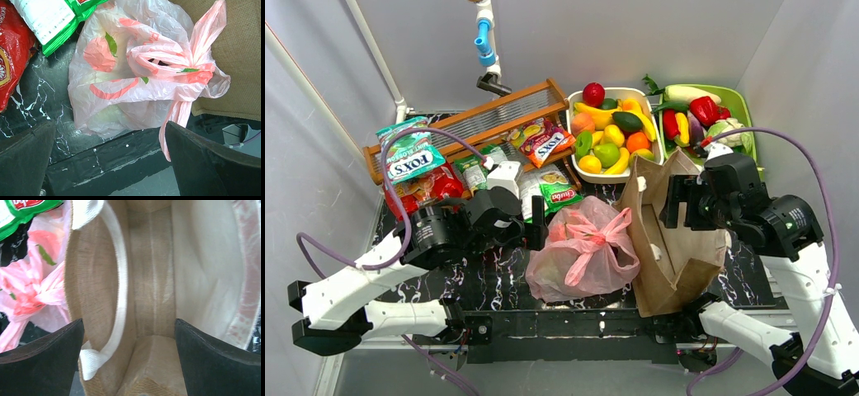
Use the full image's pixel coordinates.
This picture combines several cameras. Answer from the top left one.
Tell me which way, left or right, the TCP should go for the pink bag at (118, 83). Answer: right
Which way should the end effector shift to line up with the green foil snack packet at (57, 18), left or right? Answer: left
